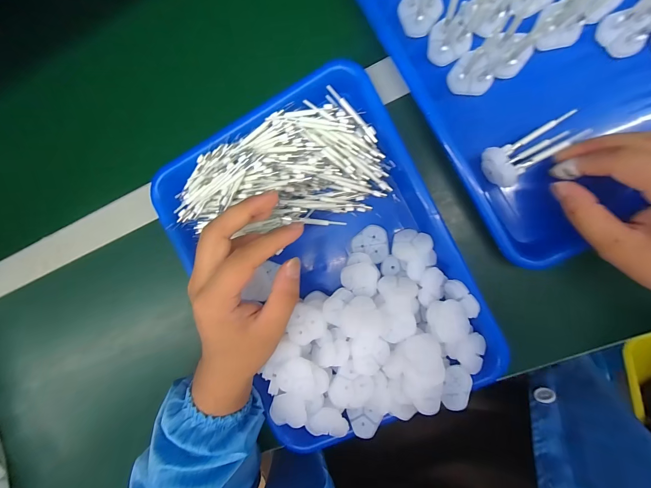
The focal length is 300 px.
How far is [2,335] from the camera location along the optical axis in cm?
37.4

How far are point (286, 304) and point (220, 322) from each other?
1.94 inches

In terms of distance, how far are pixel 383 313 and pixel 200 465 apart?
0.209 m

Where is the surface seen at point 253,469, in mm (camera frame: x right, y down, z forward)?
(-77, 240, 322)

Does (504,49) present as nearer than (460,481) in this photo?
Yes

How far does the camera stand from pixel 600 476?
9.58 inches

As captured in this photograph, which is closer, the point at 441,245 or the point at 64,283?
the point at 441,245

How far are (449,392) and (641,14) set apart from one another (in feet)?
1.150

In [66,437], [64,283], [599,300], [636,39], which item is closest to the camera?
[636,39]

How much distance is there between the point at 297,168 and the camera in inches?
11.51

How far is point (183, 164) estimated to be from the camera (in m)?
0.315

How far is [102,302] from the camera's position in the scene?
16.39 inches

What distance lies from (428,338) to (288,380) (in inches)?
5.46

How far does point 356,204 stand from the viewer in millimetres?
298

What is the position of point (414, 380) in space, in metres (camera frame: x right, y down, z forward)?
(0.080, 0.123, 0.273)

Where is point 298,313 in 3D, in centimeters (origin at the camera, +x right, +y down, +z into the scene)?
(-2.6, 6.6, 28.6)

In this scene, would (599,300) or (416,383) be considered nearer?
(416,383)

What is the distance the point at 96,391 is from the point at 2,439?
105 mm

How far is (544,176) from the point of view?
27.0 centimetres

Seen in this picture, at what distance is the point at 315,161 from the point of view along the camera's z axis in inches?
11.41

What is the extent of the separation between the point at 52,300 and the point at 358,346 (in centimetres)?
38.3

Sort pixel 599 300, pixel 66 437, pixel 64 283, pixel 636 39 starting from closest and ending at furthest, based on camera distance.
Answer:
1. pixel 636 39
2. pixel 599 300
3. pixel 64 283
4. pixel 66 437

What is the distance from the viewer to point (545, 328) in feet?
1.097
